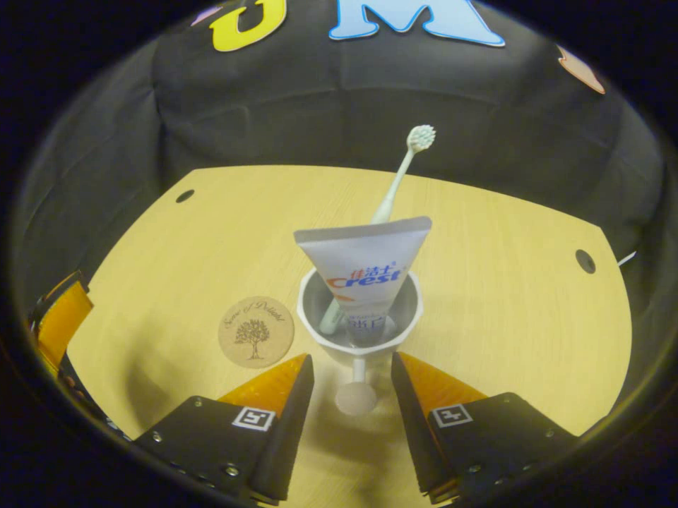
### Which of pixel <287, 374> and pixel <459, 104> is at the greater distance from the camera?
pixel <459, 104>

### Less than 110 centimeters between the lens and pixel <231, 142>? Write 1 for yes and 0 for no.
1

### Could you estimate how far pixel <202, 271> is from the camera?
28.6 centimeters

